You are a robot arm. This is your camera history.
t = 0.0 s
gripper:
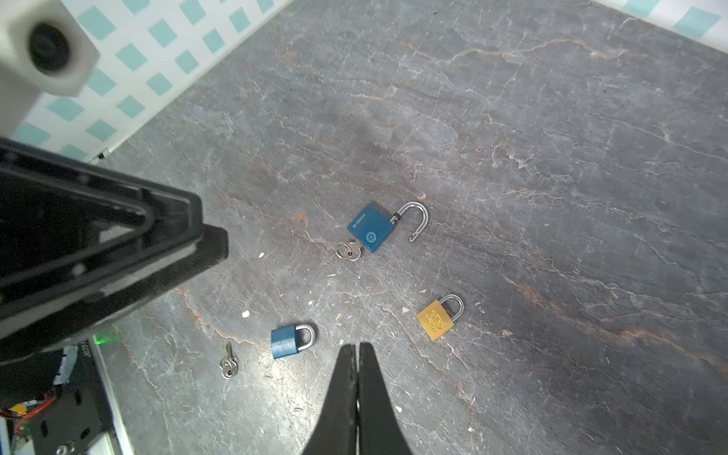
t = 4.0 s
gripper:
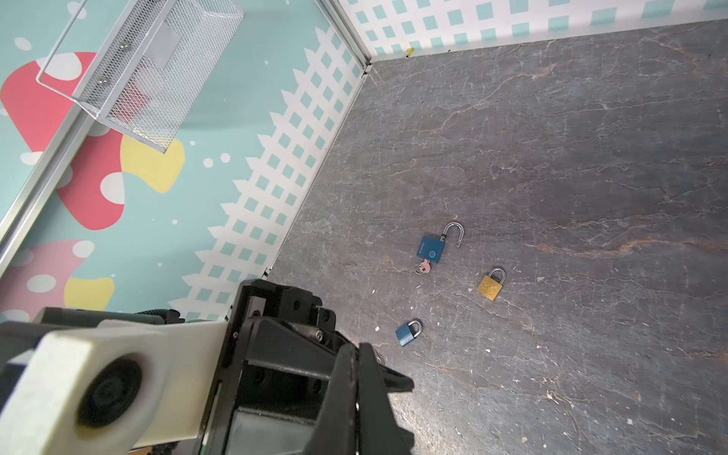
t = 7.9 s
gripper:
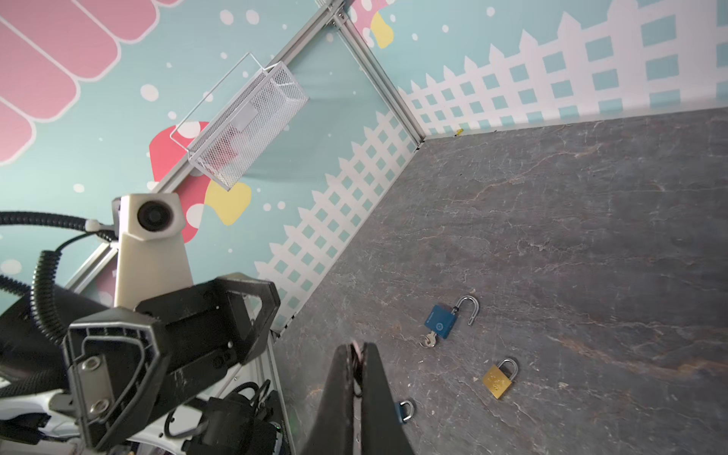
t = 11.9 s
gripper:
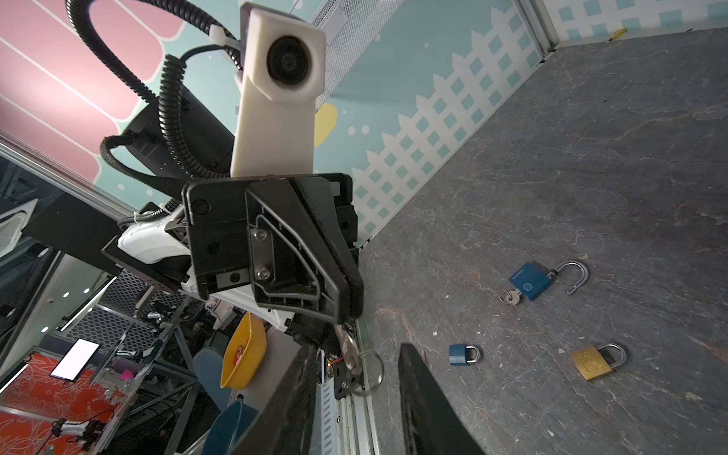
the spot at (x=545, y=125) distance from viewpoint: 478 mm
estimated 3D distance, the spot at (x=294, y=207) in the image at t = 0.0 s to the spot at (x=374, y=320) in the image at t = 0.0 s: 151 mm
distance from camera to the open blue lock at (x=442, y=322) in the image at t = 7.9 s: 376 mm
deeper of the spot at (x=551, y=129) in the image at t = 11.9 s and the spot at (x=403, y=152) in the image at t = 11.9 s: the spot at (x=403, y=152) in the image at t = 11.9 s
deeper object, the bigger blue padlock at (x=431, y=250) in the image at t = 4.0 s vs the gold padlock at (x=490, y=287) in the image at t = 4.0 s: the bigger blue padlock
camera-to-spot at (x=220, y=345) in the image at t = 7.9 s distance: 200 mm
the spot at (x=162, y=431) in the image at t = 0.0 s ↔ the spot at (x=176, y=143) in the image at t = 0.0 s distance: 332 mm
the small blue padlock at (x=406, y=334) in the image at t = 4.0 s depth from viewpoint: 400 mm
